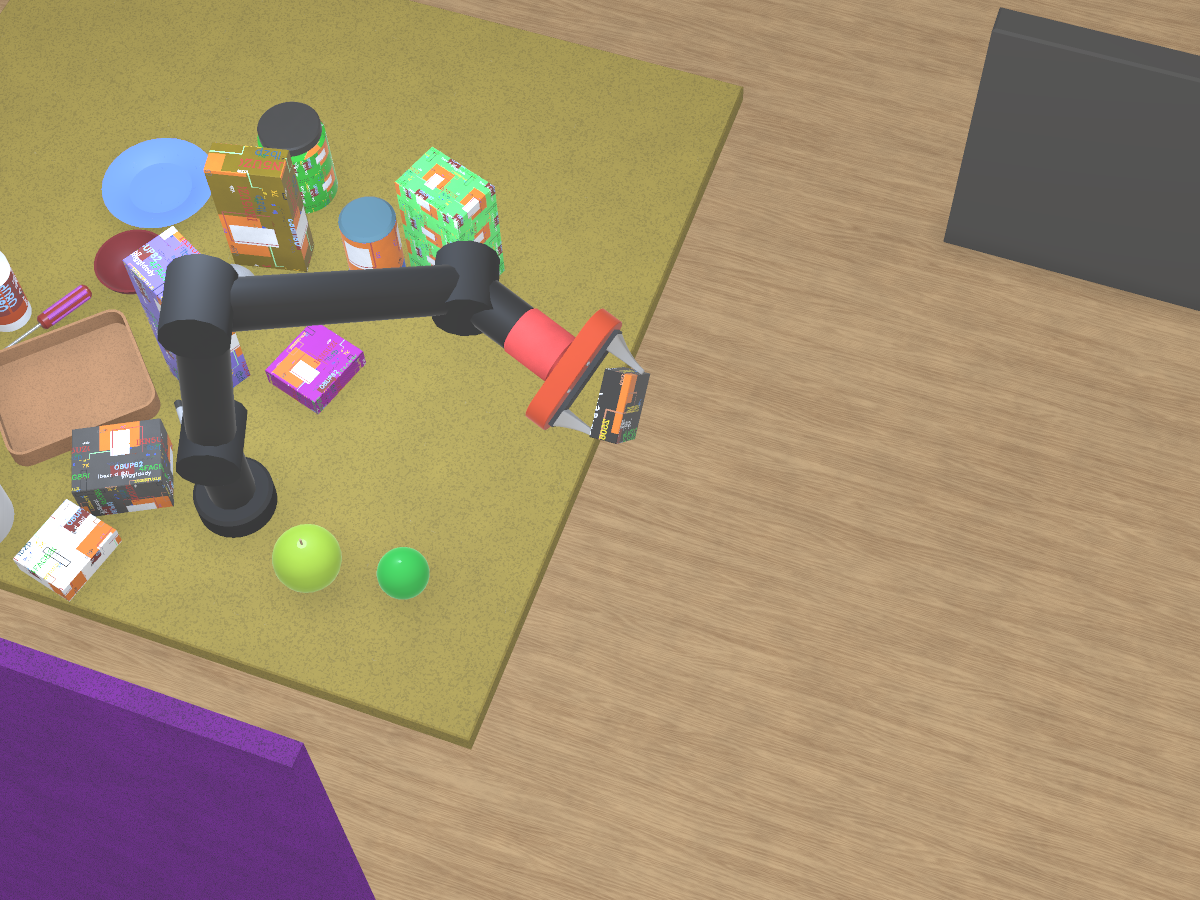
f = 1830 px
> Give me the range from the camera to the box at pixel (619,405). In feet, please. Leave out the unit.
6.0
> Please verify whether the lens is less than 3.9 feet from the tray at pixel (72,385).
No
> What's the distance to the screwdriver at pixel (60,309) from the camera position? In feet, please. Leave out the unit.
7.1
